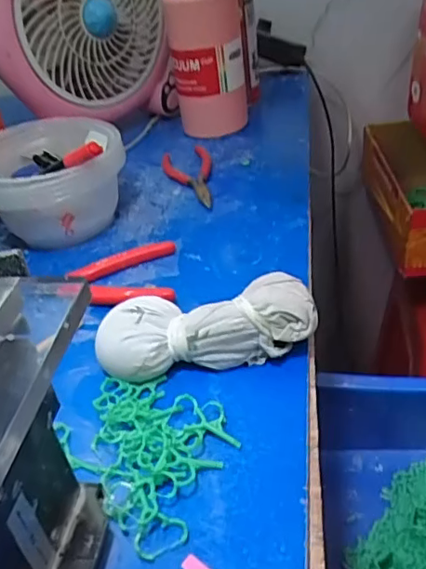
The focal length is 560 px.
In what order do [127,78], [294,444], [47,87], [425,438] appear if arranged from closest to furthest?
1. [294,444]
2. [425,438]
3. [47,87]
4. [127,78]

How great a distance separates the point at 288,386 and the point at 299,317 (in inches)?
1.65

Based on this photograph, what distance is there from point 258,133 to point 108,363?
39.1 centimetres

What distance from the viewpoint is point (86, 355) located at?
0.380m

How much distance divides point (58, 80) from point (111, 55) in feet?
0.216

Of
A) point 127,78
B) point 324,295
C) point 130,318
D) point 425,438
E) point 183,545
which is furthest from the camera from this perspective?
point 324,295

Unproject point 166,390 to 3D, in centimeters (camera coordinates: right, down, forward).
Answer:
(-2.9, 6.6, 34.5)

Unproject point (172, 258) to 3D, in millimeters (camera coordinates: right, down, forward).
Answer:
(-34, -22, 460)

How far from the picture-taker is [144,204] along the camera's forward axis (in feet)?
1.791

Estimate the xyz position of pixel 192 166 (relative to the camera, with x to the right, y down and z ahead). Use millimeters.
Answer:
(-23, -125, 598)

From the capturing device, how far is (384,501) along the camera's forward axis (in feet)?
1.373

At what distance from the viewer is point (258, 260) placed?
0.442m

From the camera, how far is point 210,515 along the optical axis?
0.276m

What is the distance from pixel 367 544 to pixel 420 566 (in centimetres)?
3.5

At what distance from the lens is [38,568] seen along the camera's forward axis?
23.6 cm

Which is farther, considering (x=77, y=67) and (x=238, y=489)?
(x=77, y=67)

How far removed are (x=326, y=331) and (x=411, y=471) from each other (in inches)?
25.30

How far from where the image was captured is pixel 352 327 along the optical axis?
1082 millimetres

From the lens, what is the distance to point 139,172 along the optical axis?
607 mm

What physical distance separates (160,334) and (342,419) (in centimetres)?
17.6

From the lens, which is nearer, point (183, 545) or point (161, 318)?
point (183, 545)

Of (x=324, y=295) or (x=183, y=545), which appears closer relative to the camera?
(x=183, y=545)

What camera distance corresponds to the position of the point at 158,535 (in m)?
0.269
